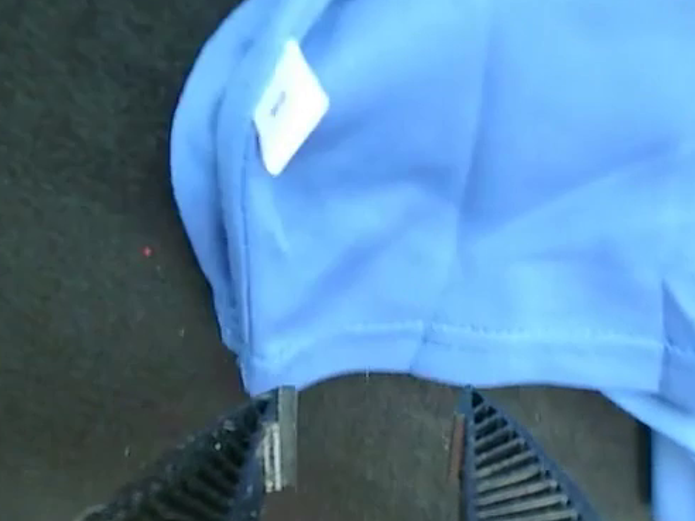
How long is the small white label, measured along its longest visible side? Give it in centimetres. A rough figure will do.

2 centimeters

Depth of the small white label from the viewer?
(A) 60 centimeters (B) 14 centimeters (C) 126 centimeters (D) 29 centimeters

B

From this vantage point, how far off is the blue shirt?
(A) 16 centimeters (B) 55 centimeters (C) 30 centimeters (D) 102 centimeters

A

Does the width of the small white label exceed 3.2 centimeters?
(A) No (B) Yes

A

